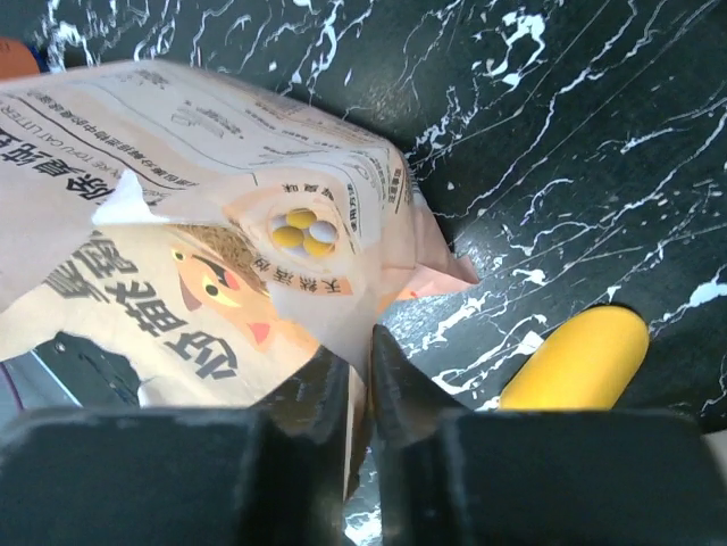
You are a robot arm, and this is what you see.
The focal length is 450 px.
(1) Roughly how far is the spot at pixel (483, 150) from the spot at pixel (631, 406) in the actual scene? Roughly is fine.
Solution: Straight line: 198 mm.
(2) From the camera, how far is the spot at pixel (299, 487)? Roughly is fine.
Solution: 53 mm.
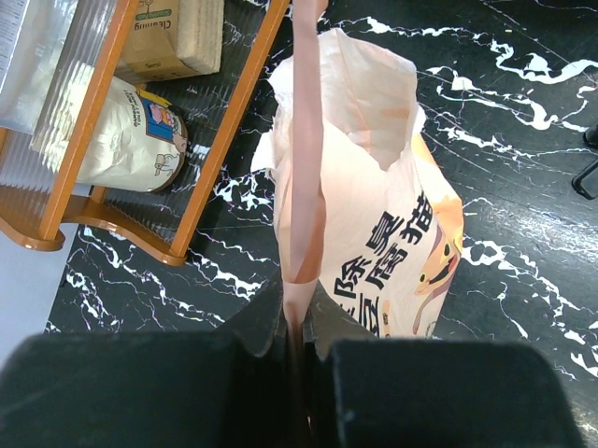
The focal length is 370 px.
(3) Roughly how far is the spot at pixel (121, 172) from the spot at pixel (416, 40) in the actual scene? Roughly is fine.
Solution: Straight line: 330 mm.
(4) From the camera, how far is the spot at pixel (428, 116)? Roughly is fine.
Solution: 355 mm.
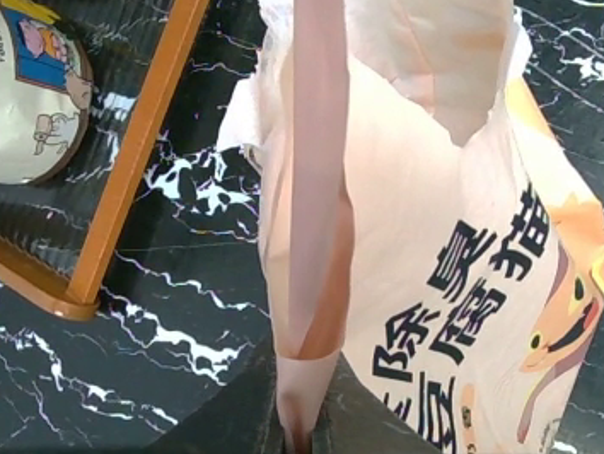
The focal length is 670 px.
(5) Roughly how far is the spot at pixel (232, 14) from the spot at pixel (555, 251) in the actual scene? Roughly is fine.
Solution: Straight line: 285 mm.
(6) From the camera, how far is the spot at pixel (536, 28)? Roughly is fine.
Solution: 353 mm.
